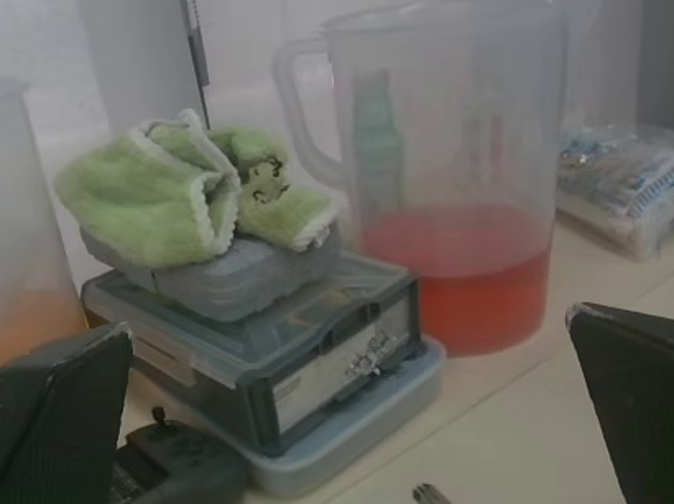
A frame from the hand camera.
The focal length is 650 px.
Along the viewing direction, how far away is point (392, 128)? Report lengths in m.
I'd estimate 0.458 m.

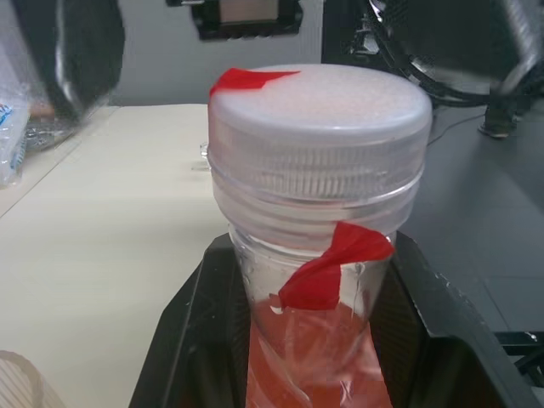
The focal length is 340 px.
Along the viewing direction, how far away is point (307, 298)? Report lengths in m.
I'd estimate 0.063 m.

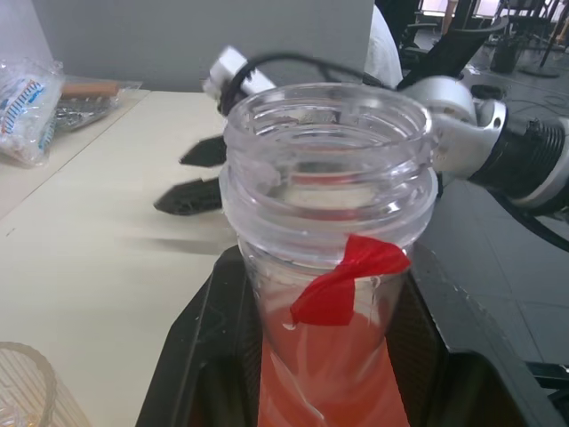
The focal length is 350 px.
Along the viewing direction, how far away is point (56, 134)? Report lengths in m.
I'd estimate 0.479 m.

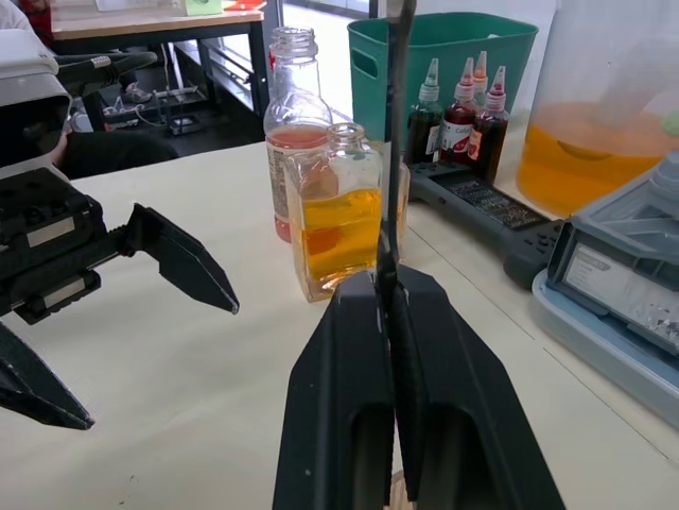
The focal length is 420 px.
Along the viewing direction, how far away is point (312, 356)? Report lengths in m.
I'd estimate 0.069 m.

